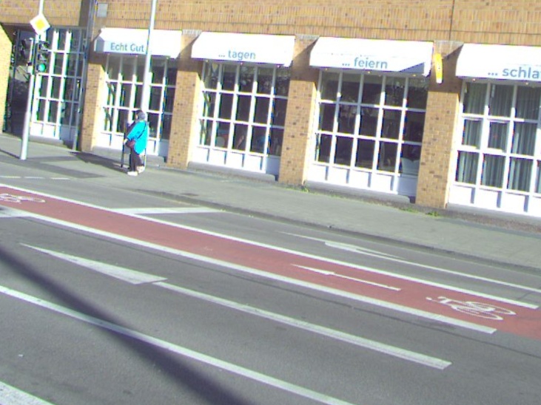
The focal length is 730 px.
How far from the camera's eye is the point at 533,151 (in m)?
16.5

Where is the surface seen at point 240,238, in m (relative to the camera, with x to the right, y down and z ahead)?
(-0.45, 0.52, 11.21)

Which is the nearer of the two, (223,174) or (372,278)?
(372,278)

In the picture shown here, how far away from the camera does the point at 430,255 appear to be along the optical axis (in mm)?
12274

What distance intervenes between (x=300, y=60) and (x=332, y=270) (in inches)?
422

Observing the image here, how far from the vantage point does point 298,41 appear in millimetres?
19203

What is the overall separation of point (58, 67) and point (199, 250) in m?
20.7

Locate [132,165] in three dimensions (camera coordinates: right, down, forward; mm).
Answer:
(-3507, -899, 18491)

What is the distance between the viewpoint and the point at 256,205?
15.2 m

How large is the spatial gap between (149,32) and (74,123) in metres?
5.82

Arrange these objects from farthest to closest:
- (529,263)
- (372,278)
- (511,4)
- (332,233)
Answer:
(511,4) > (332,233) > (529,263) > (372,278)

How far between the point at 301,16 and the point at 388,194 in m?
5.11

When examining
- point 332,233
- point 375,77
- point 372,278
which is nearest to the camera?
point 372,278

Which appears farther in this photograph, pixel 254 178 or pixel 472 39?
pixel 254 178

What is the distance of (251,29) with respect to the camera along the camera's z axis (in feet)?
65.5

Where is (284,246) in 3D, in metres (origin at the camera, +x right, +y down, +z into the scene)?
(0.21, 0.62, 10.90)

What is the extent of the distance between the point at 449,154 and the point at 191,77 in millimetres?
7980

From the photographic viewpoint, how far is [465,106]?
57.1 feet

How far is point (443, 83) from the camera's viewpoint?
17.2 meters

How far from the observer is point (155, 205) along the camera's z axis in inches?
549

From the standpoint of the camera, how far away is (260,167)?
795 inches

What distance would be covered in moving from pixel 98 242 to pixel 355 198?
405 inches

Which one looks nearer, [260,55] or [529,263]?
[529,263]
